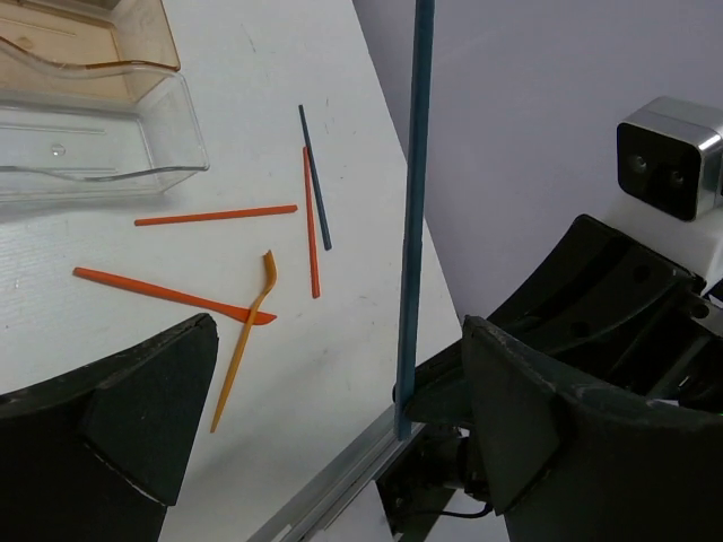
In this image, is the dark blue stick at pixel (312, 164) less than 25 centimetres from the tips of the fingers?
Nope.
